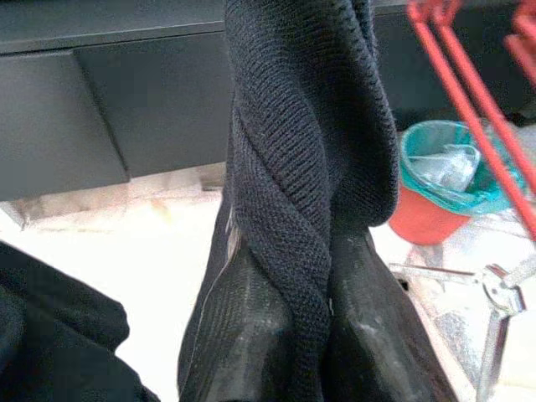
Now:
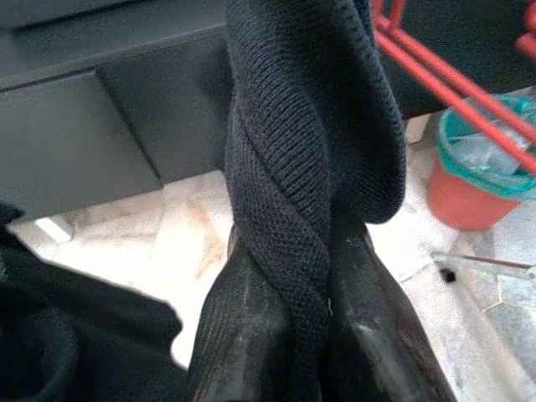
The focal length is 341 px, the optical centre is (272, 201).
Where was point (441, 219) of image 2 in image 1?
[398, 233]
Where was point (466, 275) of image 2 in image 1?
[418, 285]
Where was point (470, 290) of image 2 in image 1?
[421, 299]
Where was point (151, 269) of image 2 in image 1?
[108, 266]
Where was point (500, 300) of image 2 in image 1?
[447, 309]
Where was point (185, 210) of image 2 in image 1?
[149, 209]
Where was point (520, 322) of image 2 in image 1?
[463, 330]
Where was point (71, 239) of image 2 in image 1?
[21, 230]
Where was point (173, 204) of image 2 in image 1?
[137, 202]
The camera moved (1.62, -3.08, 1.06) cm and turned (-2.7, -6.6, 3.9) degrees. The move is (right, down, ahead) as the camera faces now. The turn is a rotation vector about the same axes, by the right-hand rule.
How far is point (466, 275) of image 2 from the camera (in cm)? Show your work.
Same point in image 1: (418, 285)
Lens distortion: small
Without the rotation = (418, 285) rotated by (2.7, 6.6, -3.9) degrees = (471, 261)
Disparity in y = 261 - 275 = -14 px
Pixels from centre = 261 - 201 = 60 px
Depth = (focal length * move down - pixels from centre * move ahead) / disparity = (341 * (-3.08) - 60 * 1.06) / (-14) = (-1050.28 - 63.6) / (-14) = -1113.88 / (-14) = 79.6 cm
